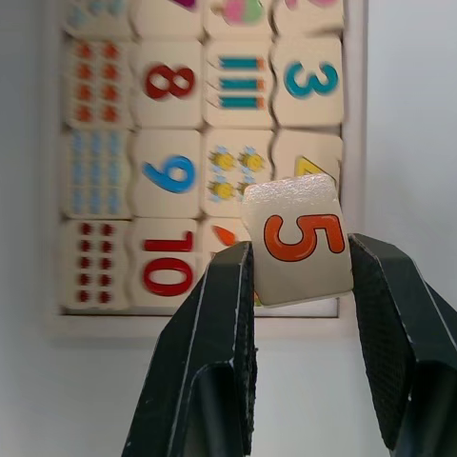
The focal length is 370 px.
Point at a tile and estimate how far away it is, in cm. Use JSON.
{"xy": [297, 239], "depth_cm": 10.0}
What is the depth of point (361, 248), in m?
0.090
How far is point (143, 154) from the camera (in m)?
0.147
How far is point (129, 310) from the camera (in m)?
0.150
